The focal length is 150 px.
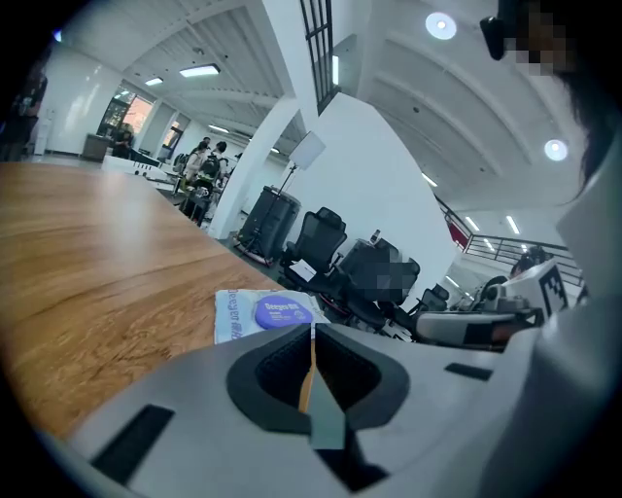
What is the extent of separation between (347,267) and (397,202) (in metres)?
1.568

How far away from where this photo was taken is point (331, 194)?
2.414 metres

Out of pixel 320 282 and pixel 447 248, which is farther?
pixel 447 248

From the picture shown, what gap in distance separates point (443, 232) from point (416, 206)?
33.97 inches

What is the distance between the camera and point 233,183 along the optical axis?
1.796 m

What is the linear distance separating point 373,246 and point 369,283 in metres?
0.461

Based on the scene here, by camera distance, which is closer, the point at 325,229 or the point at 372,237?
the point at 325,229

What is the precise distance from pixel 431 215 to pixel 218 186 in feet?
15.364

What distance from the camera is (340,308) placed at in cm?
209.1

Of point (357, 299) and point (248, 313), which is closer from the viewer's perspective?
point (248, 313)

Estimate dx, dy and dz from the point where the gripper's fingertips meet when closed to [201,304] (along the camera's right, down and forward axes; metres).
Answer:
(-0.183, 0.033, 0.079)

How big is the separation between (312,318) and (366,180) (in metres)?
2.666

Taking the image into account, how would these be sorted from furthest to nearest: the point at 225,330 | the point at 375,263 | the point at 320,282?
1. the point at 375,263
2. the point at 320,282
3. the point at 225,330

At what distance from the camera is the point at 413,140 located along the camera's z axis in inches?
162.02

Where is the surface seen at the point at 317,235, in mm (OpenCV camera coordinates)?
(46, -167, 1721)

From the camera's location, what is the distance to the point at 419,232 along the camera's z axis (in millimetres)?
2414

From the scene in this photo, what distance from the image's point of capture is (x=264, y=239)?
6.624 ft

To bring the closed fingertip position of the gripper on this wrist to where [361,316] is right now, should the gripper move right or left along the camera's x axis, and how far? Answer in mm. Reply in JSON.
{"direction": "right", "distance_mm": 455}

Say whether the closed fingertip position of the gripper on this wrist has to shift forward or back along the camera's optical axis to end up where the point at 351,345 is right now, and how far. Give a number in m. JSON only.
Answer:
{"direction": "back", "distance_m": 0.039}

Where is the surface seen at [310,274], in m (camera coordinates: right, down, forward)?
(-0.029, 0.249, 1.452)

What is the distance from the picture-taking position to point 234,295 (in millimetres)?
226

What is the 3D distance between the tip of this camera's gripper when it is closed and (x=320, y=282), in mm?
1357

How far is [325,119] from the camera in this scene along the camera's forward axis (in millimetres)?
2273

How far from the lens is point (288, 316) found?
0.237 meters

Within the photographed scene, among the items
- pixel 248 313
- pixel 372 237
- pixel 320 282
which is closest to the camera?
pixel 248 313

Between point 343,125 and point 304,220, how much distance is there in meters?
2.204

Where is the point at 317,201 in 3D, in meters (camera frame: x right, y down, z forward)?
(0.067, -0.827, 2.437)
